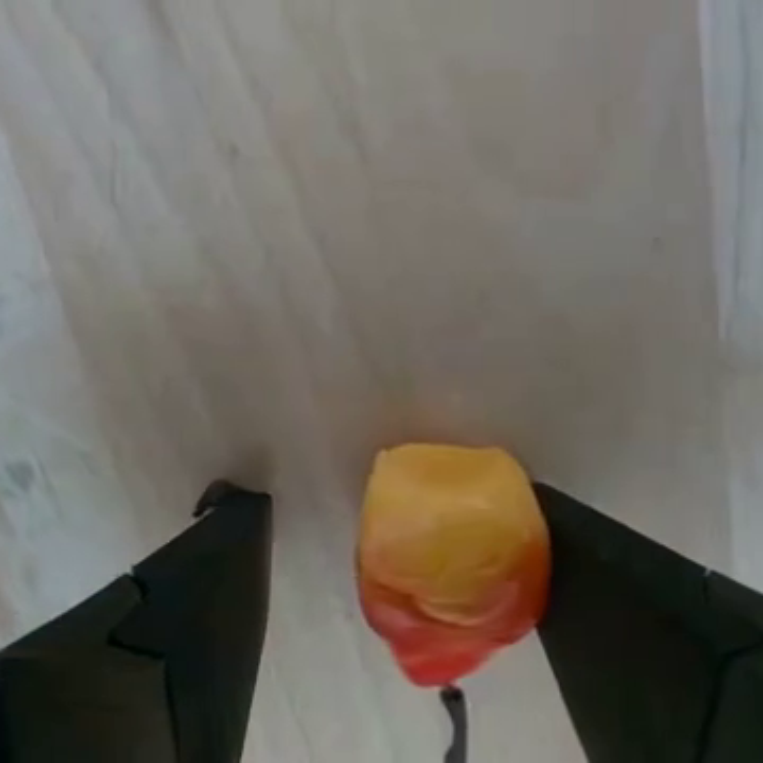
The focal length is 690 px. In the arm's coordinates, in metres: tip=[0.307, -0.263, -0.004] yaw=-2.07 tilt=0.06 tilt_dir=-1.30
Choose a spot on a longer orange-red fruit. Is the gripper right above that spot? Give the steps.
Longer orange-red fruit: pixel (452, 560)
Spot straight below the gripper: (391, 508)
Gap right in the image ≈ 0.005 m
Gap up in the image ≈ 0.006 m, after correcting for the viewing angle (in raw pixels, the point is below the landing spot)
Image right, in the arm's axes = (cos(yaw), sin(yaw)) = (cos(-2.07), sin(-2.07)) = (-0.479, -0.878)
Image up, in the arm's axes = (-sin(yaw), cos(yaw)) = (0.878, -0.479)
Move = gap right × image right + gap up × image up = 0.005 × (-0.479, -0.878) + 0.006 × (0.878, -0.479) = (0.003, -0.007) m
New position = tip + move = (0.307, -0.263) + (0.003, -0.007) = (0.310, -0.270) m
Distance to move = √(0.003² + (-0.007)²) = 0.008 m
Lined up (within 0.02 m)? 0.008 < 0.02, so yes
